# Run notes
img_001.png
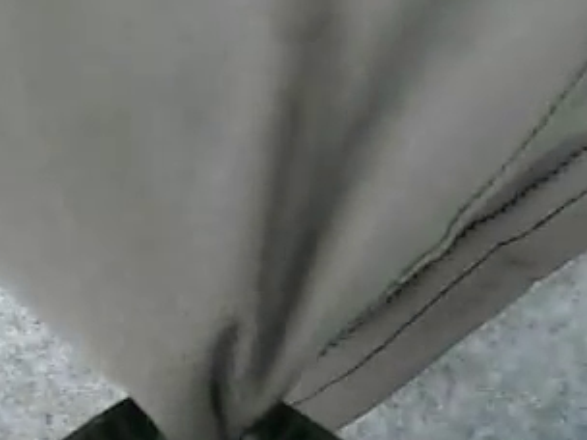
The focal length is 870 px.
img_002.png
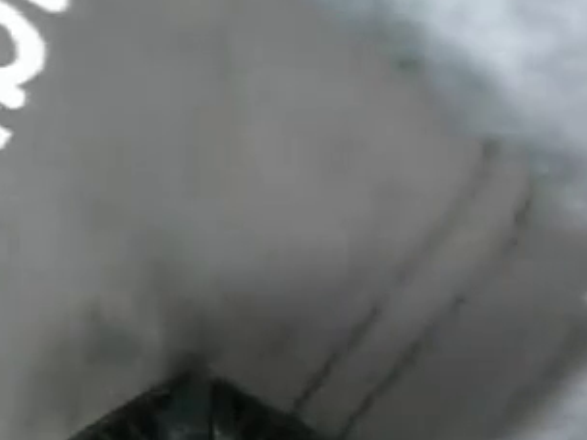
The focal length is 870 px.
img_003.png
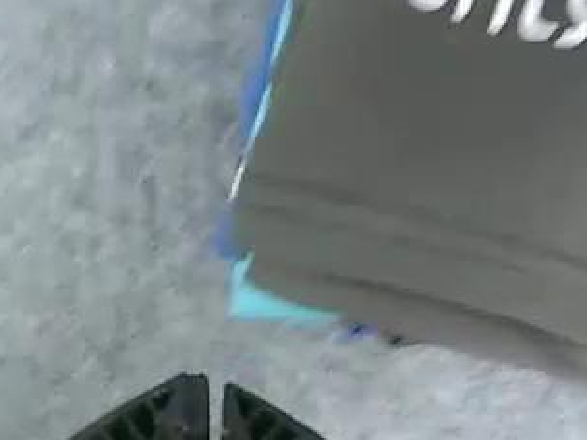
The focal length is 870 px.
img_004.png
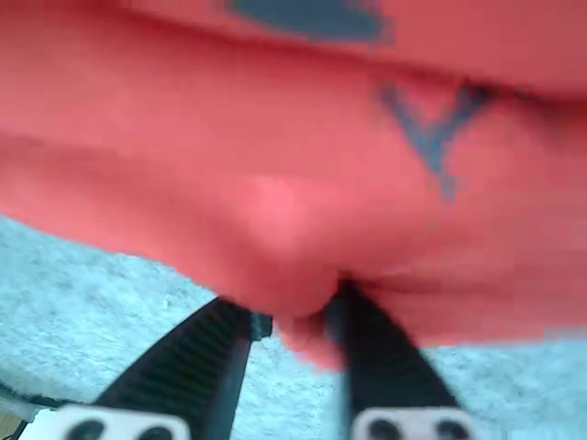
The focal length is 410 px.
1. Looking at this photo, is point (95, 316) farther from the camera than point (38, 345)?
No.
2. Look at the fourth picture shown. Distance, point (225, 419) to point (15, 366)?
17.6 centimeters.
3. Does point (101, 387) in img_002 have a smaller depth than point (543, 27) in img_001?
Yes.
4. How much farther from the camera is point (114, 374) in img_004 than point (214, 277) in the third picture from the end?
7.4 centimeters.
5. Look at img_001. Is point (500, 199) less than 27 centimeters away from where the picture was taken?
Yes.
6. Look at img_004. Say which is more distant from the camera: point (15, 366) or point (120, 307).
Point (15, 366).
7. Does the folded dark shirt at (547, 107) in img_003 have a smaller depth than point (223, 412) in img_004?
No.
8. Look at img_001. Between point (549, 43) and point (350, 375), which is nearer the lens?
Point (549, 43).
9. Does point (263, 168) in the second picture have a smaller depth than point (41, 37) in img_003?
Yes.
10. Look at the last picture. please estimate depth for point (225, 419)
9.1 centimeters.
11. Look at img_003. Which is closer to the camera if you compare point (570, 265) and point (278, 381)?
Point (570, 265).
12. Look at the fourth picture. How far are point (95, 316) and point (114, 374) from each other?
5.1 centimeters.
